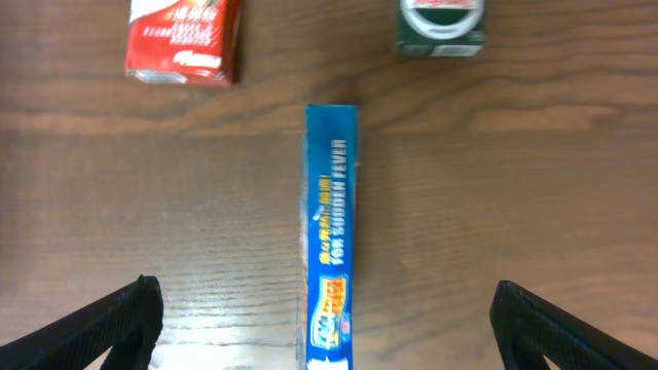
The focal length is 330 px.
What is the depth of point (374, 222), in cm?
26.2
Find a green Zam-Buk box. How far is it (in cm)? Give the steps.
Pixel: (439, 24)
Edges: (398, 28), (483, 28)
Apparent span = 483 − 398 = 85 px
Actual span ≈ 6.2 cm
Depth = focal length × actual span / apparent span = 330 × 6.2 / 85 = 24.1 cm
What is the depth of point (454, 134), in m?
0.264
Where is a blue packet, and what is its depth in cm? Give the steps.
Pixel: (330, 152)
Edges: (301, 237), (353, 238)
Apparent span = √((353 − 301)² + (238 − 237)²) = 52 px
Actual span ≈ 2.5 cm
Depth = focal length × actual span / apparent span = 330 × 2.5 / 52 = 15.9 cm
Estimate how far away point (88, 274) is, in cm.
25.7
